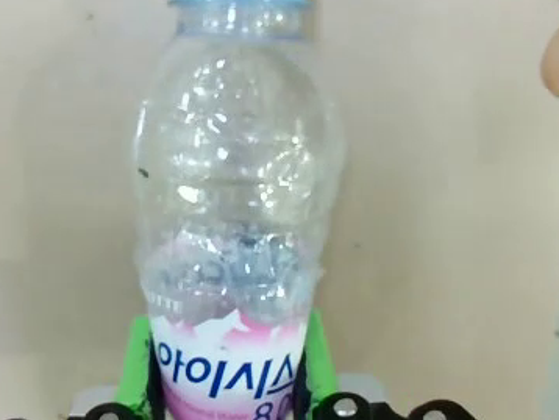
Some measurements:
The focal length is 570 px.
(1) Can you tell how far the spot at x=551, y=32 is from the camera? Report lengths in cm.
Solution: 15.5 centimetres
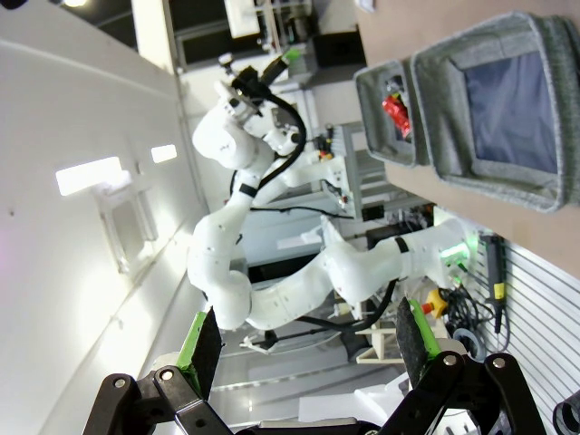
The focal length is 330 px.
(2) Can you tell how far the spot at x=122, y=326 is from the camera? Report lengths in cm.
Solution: 225.7 centimetres
